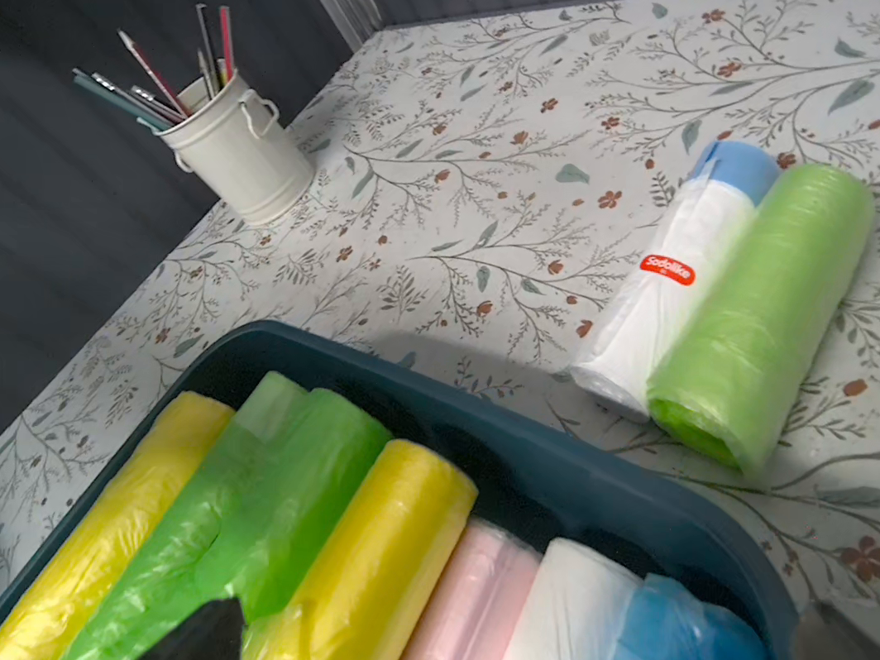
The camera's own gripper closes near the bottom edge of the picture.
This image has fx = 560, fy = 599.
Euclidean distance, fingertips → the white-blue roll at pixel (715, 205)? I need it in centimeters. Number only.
23.0
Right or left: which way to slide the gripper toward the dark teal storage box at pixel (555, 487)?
right
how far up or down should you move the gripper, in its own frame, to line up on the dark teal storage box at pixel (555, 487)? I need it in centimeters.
down by 7.2
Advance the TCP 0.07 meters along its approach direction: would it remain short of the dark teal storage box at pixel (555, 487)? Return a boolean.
true
